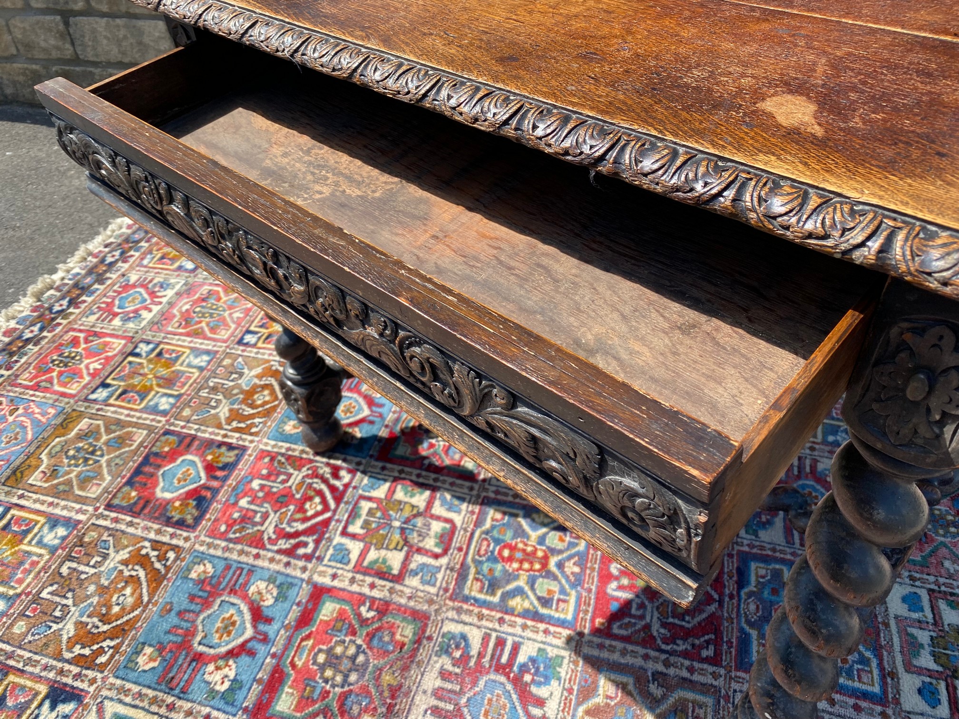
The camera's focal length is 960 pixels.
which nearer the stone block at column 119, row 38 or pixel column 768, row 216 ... pixel column 768, row 216
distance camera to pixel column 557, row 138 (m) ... 0.9
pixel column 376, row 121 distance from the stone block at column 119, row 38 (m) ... 1.6
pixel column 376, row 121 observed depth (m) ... 1.2
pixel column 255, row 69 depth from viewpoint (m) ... 1.4
